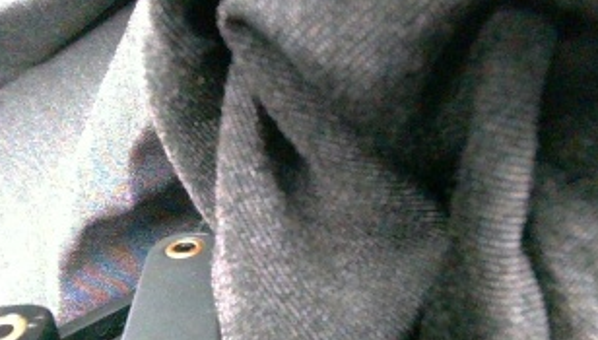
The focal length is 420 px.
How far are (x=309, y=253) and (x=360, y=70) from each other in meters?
0.029

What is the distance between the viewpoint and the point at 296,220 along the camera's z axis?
0.221ft

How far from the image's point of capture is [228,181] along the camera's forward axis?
0.221 feet

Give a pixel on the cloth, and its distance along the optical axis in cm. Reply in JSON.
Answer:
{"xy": [431, 189], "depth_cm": 6.6}

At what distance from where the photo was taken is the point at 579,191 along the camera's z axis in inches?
2.26

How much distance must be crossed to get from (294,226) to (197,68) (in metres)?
0.031

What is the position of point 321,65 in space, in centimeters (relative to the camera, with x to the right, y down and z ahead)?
(0.3, -1.5, 6.0)

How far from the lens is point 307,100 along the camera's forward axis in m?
0.065

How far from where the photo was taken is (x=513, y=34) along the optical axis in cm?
5.7

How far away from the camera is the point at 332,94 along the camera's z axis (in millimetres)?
63

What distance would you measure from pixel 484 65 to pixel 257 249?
0.043 m

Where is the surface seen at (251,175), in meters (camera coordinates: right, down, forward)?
(-0.007, 0.001, 0.067)

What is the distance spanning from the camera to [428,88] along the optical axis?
6.3 centimetres

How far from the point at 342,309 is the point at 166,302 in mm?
32

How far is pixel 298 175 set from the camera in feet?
0.227
